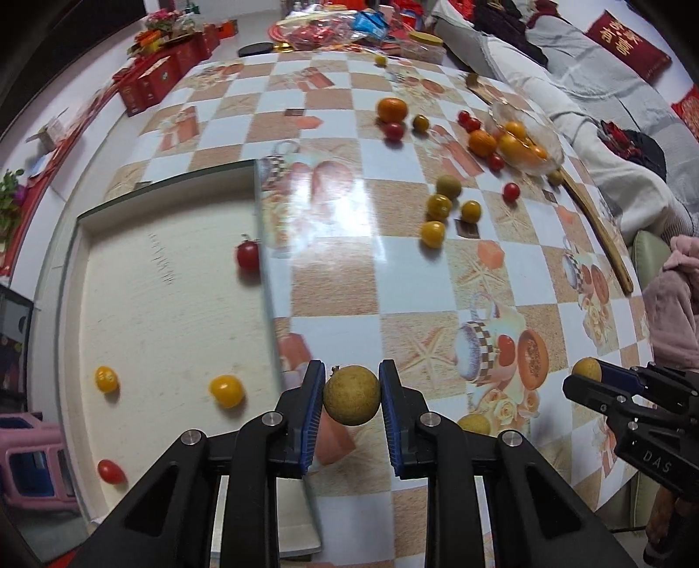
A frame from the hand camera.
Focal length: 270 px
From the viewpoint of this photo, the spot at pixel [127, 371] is 15 centimeters away.
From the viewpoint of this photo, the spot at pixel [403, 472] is 7 centimeters away.
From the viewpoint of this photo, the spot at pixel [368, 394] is 11 centimeters away.
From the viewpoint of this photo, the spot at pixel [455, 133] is 29 centimeters away.
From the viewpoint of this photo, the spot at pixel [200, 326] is 18 centimeters away.
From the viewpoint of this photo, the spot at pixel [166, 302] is 18 centimeters away.
